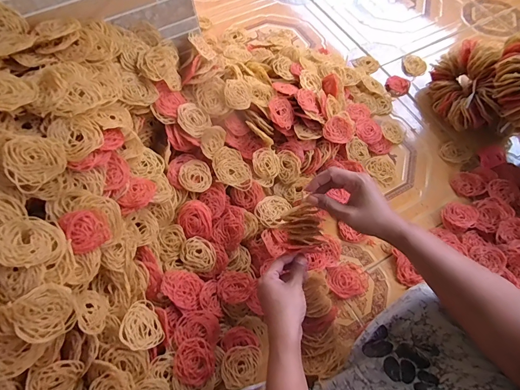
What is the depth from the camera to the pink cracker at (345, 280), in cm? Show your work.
Edges: (326, 280), (368, 280)
Actual span across the line of sight ≈ 7.2 cm
Span in pixels = 368 - 326 = 42 px
Focal length ≈ 330 px
Distance = focal length * actual span / span in pixels = 330 * 7.2 / 42 = 56.6 cm
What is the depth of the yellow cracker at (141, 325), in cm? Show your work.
Edges: (141, 300), (141, 350)
Actual span across the line of sight ≈ 7.1 cm
Span in pixels = 350 - 300 = 50 px
Distance = focal length * actual span / span in pixels = 330 * 7.1 / 50 = 46.9 cm
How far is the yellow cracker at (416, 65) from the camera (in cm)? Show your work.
Edges: (401, 65), (427, 65)
Actual span across the line of sight ≈ 6.4 cm
Span in pixels = 427 - 401 = 26 px
Distance = focal length * actual span / span in pixels = 330 * 6.4 / 26 = 81.2 cm
